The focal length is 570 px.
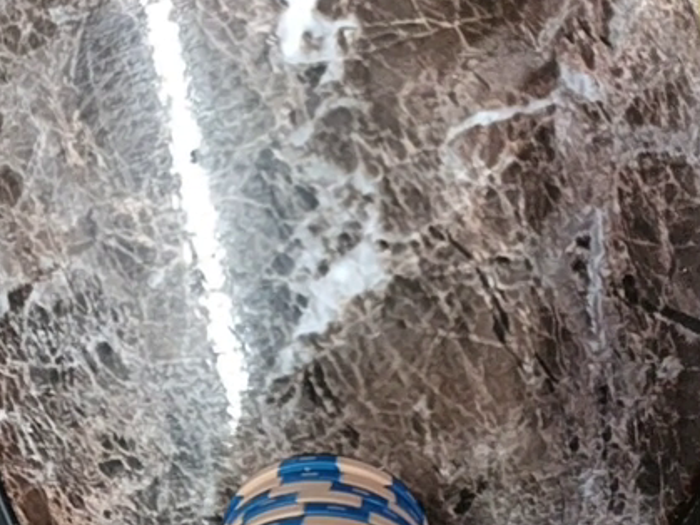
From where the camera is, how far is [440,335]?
0.302 feet

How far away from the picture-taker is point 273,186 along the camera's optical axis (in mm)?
90

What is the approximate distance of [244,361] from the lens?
0.095 m

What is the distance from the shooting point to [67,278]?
9.5 cm

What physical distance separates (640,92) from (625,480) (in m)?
0.069

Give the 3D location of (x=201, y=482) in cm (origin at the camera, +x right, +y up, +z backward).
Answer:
(-2.8, -4.1, -9.9)

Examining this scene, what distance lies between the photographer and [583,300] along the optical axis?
90mm

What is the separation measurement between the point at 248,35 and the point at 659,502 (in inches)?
4.46

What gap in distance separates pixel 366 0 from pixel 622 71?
4.3cm

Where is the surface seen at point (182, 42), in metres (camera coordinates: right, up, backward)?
(-0.027, 0.037, -0.088)

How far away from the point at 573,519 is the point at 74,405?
0.098 metres

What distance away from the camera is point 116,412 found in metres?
0.098

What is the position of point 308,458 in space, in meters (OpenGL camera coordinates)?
(-0.007, -0.034, -0.095)

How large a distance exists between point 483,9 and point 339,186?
1.46 inches

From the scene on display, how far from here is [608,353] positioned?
9.1cm

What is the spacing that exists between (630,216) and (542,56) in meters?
0.030

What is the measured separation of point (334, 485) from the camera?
0.290 ft

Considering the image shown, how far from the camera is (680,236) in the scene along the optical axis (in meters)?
0.087
